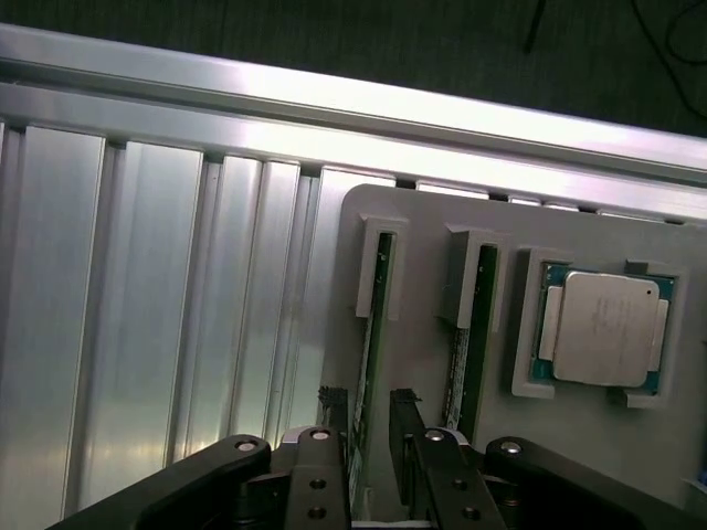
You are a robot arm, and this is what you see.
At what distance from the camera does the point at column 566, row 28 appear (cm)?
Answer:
101.9 cm
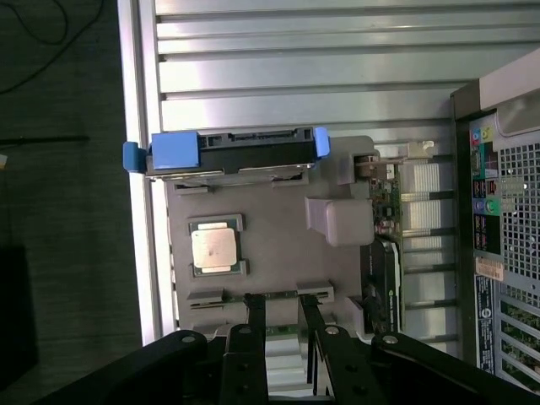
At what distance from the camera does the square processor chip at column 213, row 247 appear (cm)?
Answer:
32.8 cm
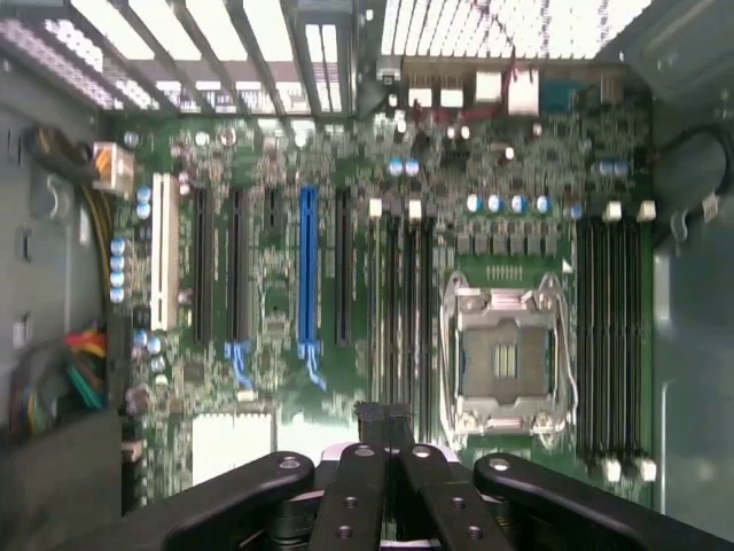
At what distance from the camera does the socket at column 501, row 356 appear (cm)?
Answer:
26.6 cm
